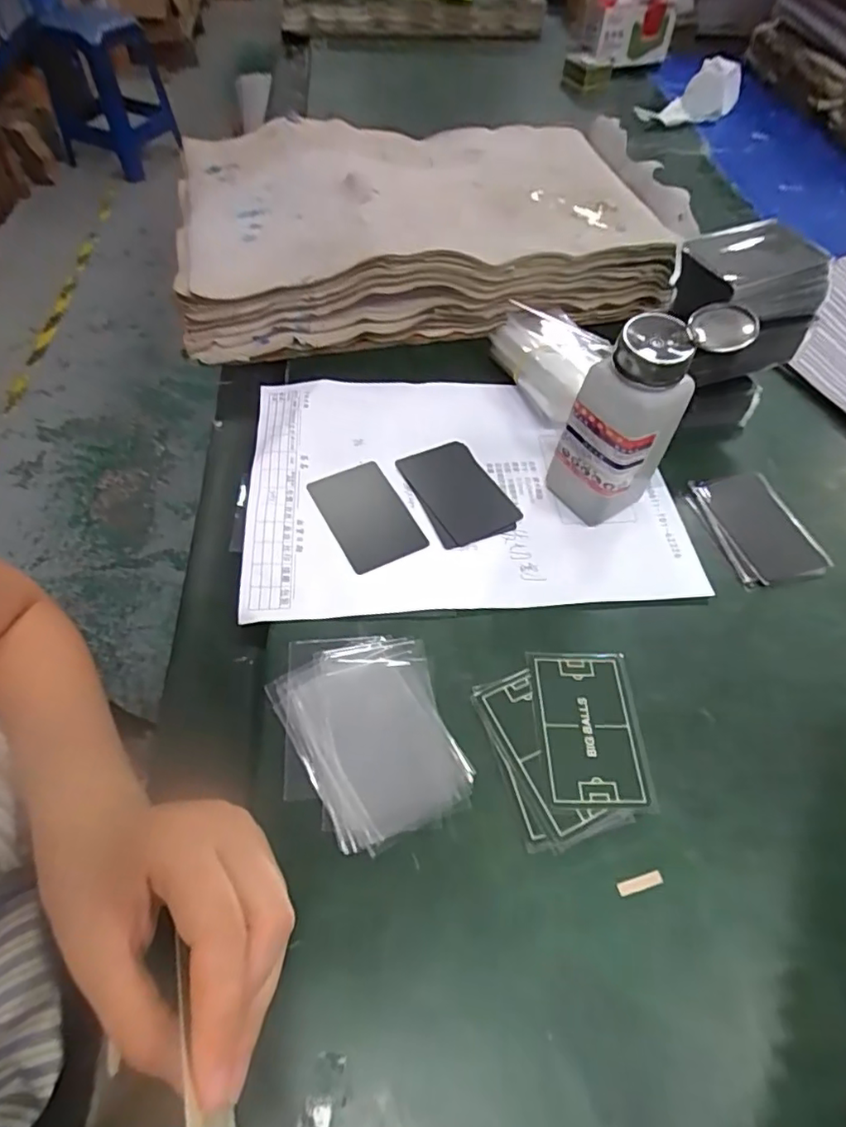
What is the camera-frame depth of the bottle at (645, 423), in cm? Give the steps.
Edge pixels: (733, 304), (579, 518)
Actual size across the line of sight ≈ 16.4 cm
Size in pixels = sqrt((733 - 579)^2 + (518 - 304)^2) = 264 px
Focal length ≈ 580 px
Depth = focal length * actual size / size in pixels = 580 * 16.4 / 264 = 36.0 cm
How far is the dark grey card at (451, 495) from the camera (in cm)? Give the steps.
Edge pixels: (434, 448), (487, 539)
Actual size across the line of sight ≈ 7.5 cm
Size in pixels = sqrt((487 - 434)^2 + (539 - 448)^2) = 105 px
Depth = focal length * actual size / size in pixels = 580 * 7.5 / 105 = 41.4 cm
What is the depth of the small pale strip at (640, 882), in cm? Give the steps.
Edge pixels: (617, 891), (662, 877)
Actual size across the line of sight ≈ 2.3 cm
Size in pixels = sqrt((662 - 617)^2 + (891 - 877)^2) = 47 px
Depth = focal length * actual size / size in pixels = 580 * 2.3 / 47 = 28.4 cm
